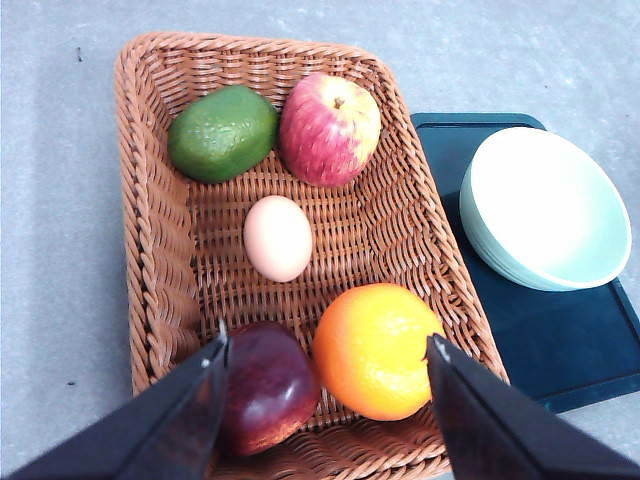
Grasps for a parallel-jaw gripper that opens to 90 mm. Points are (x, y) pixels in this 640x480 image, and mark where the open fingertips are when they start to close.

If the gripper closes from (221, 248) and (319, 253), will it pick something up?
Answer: Yes

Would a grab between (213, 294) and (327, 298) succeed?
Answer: No

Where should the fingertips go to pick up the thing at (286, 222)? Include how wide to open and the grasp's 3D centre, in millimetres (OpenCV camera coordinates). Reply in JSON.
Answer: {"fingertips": [[223, 246], [318, 251]], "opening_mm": 64, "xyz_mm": [-41, 7, 308]}

